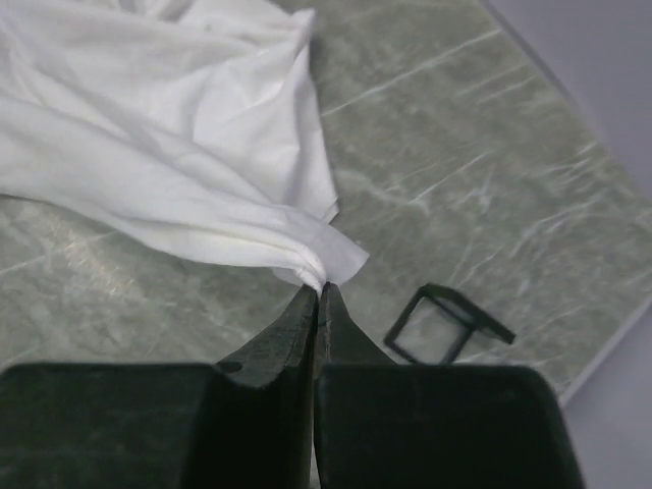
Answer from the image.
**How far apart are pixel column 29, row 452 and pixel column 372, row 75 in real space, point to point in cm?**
42.5 cm.

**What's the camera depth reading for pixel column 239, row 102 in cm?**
38.1 cm.

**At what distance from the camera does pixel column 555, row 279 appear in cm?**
42.3 cm.

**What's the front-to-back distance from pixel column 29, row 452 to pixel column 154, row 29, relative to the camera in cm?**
33.3 cm.

